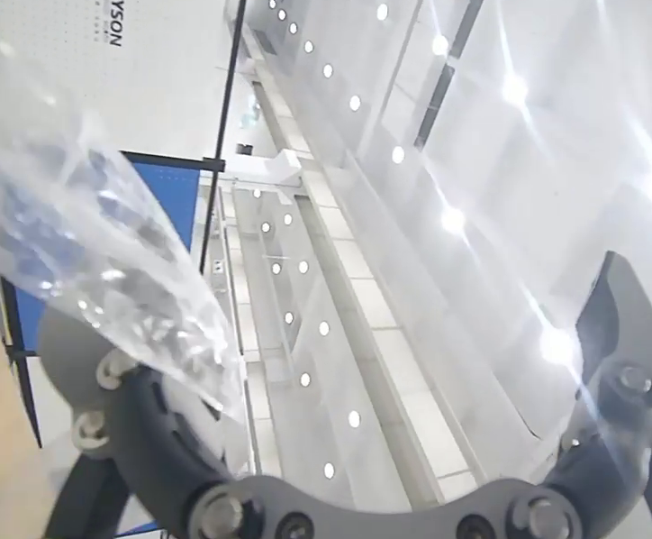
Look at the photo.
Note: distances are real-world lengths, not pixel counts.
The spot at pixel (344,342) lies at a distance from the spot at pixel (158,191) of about 4.6m.
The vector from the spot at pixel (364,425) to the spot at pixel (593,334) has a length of 6.4m.
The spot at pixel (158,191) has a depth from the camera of 2.5m.
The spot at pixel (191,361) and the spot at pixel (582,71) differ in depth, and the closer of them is the spot at pixel (191,361).
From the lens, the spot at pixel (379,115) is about 7.3m away.
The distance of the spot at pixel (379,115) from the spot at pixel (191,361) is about 7.7m.
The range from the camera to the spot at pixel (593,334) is 0.1m.
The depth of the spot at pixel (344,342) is 6.7m.
